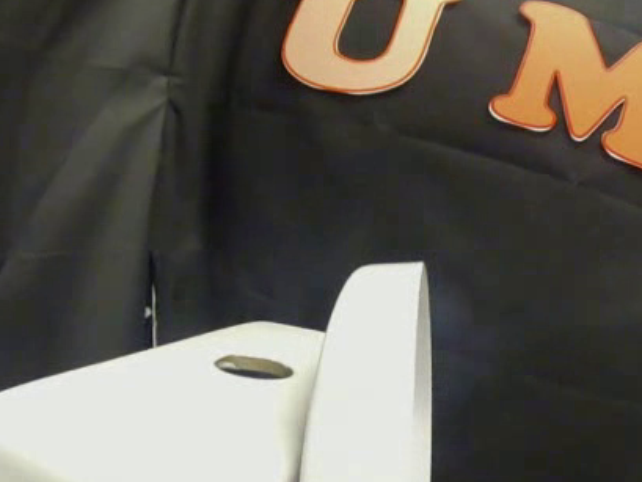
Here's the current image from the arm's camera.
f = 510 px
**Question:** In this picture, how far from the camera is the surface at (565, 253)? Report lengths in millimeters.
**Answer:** 940mm

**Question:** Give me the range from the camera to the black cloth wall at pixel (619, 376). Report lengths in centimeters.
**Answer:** 89.0cm

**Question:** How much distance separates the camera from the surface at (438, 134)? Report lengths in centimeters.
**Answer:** 102.7cm

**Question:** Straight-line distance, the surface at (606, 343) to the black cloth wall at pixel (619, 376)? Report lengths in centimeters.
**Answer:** 9.1cm

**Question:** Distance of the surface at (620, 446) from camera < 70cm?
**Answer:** no

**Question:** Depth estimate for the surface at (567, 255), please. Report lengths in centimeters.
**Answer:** 93.9cm

